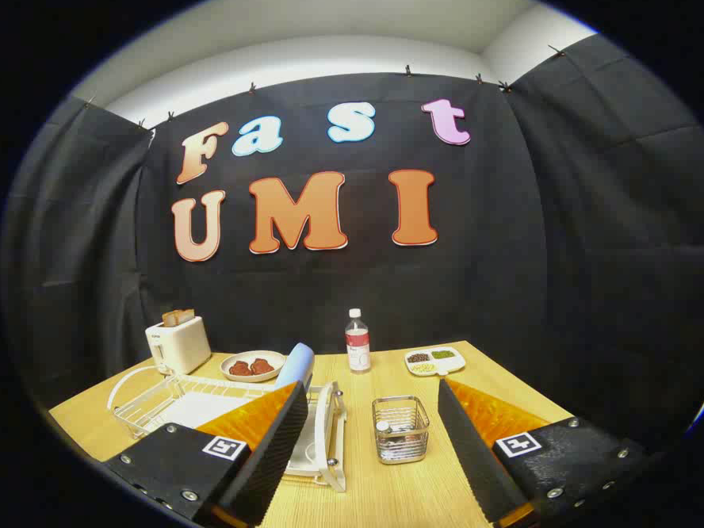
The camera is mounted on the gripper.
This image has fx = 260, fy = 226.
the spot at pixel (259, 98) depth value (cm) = 89.6
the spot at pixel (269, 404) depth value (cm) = 11.0
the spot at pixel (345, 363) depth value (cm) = 70.6
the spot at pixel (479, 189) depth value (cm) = 83.4
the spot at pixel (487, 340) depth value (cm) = 81.7
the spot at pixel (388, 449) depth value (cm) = 25.2
